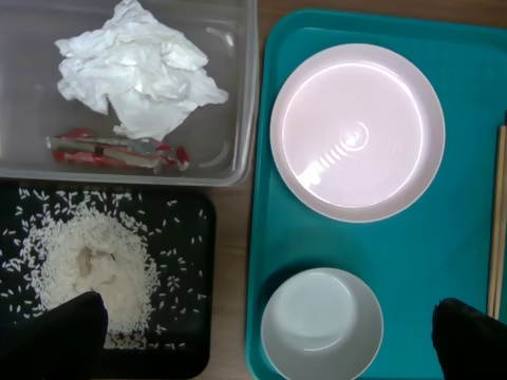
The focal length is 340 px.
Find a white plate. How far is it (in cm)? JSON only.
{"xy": [357, 129], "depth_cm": 37.7}
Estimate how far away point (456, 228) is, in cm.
39.1
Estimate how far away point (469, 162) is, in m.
0.390
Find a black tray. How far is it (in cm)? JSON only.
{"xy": [195, 316], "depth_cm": 36.9}
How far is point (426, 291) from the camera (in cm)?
38.9
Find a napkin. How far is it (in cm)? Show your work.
Position in the image: (133, 69)
Endpoints: (86, 105), (189, 41)
Span in the image = √((189 - 86)² + (105 - 41)²) = 121 px
Actual span ≈ 11.7 cm
Distance = focal length · actual span / span in the image = 340 · 11.7 / 121 = 32.9 cm
